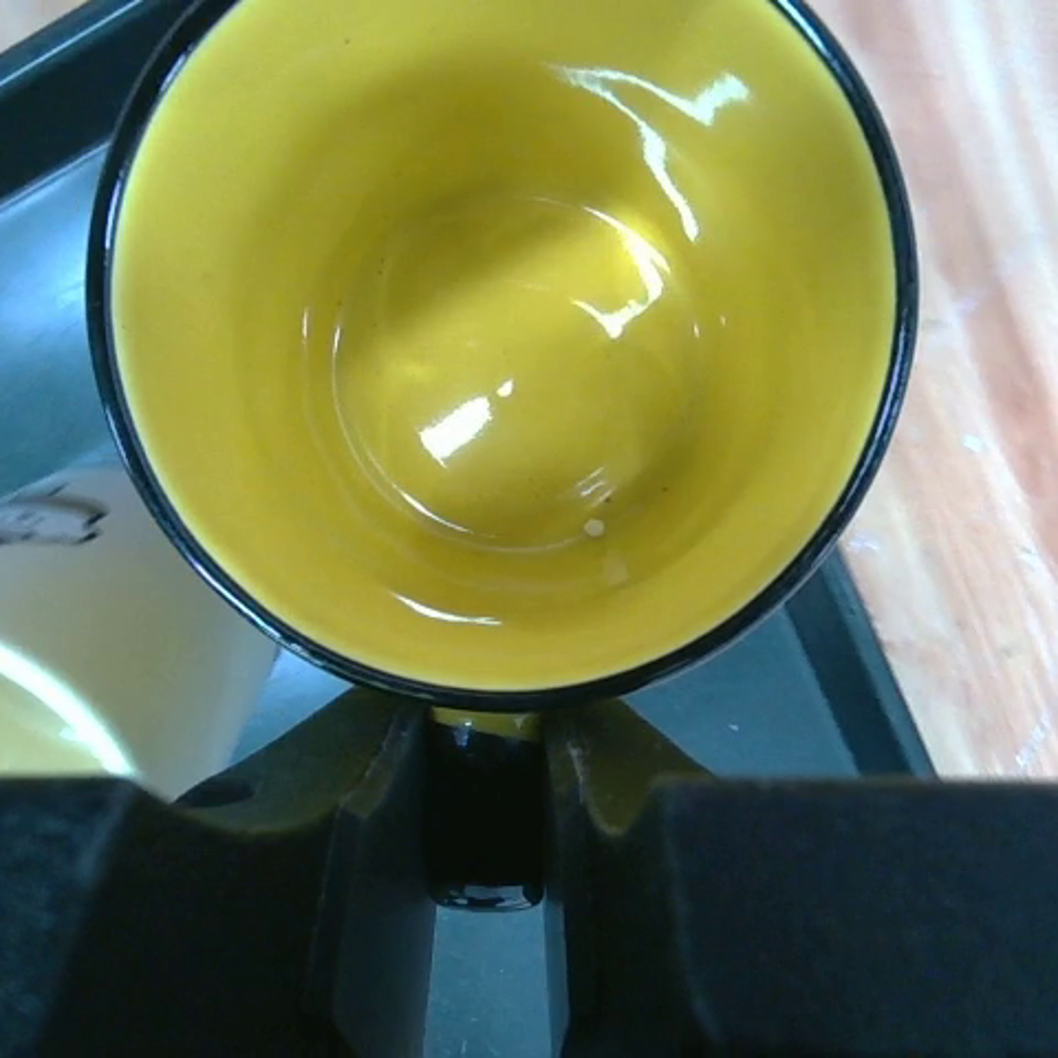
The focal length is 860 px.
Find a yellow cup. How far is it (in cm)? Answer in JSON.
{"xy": [501, 314], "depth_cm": 13.5}
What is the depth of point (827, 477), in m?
0.101
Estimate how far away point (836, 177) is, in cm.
9.8
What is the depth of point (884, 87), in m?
0.199
